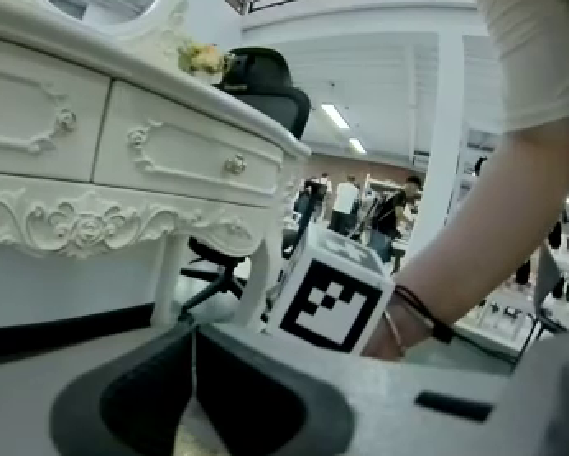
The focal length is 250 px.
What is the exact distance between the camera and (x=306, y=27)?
2.411m

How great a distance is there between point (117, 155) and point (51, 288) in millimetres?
592

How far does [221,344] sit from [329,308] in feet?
0.285

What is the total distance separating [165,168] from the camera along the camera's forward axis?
0.278 meters

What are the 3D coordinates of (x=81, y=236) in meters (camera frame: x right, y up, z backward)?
(-0.205, -0.014, -0.199)

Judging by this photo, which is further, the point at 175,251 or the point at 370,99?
the point at 370,99

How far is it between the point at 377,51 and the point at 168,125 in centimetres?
333.3

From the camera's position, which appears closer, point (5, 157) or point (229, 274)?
point (5, 157)

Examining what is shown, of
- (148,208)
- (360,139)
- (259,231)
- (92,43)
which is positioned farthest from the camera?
(360,139)

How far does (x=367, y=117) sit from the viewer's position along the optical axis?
15.991 ft

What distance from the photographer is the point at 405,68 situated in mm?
2891

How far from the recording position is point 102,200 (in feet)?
0.715

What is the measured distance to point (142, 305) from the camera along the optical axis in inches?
31.88

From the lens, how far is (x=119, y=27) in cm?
41.3

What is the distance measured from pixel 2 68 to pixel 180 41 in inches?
26.05

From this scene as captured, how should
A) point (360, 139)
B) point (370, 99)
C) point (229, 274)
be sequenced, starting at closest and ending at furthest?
point (229, 274)
point (370, 99)
point (360, 139)

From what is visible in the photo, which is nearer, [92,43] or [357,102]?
[92,43]

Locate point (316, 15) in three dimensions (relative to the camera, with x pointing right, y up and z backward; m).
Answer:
(0.526, 2.338, -2.324)

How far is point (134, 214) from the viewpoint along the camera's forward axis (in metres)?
0.257

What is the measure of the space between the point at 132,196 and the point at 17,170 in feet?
0.433

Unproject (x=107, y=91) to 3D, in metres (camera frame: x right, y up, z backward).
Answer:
(-0.174, 0.142, -0.186)

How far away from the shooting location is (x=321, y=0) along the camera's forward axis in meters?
2.243

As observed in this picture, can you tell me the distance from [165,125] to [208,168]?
0.094 meters
